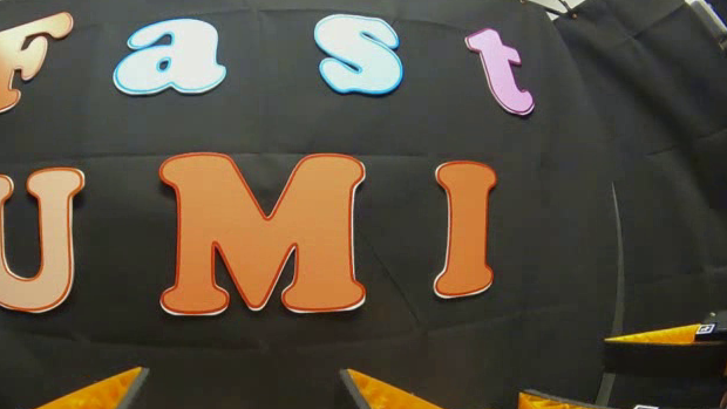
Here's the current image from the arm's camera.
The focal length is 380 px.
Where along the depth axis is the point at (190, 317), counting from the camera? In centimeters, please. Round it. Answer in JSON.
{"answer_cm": 44}
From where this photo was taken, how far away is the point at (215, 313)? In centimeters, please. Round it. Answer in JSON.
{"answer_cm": 44}
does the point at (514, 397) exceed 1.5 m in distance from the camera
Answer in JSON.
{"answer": false}
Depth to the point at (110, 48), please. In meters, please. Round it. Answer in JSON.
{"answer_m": 0.43}
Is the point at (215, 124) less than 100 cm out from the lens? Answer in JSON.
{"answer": true}
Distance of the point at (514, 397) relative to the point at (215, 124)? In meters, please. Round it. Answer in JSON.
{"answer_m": 0.79}
